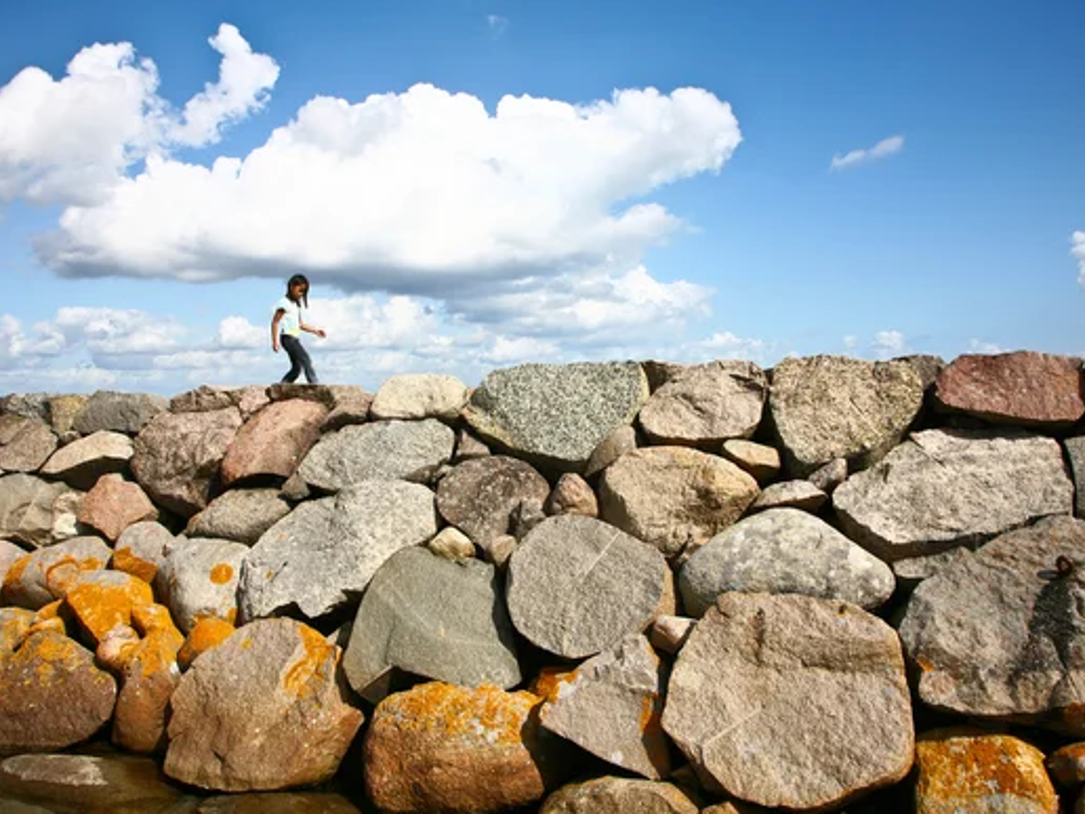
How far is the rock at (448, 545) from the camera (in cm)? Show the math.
Opposite edges: (426, 545), (475, 546)
True size ≈ 37.8 cm
Apparent size = sqrt((475 - 426)^2 + (546 - 545)^2) = 49 px
Focal length ≈ 760 px
Distance from the camera = focal length * true size / apparent size = 760 * 37.8 / 49 = 586.3 cm
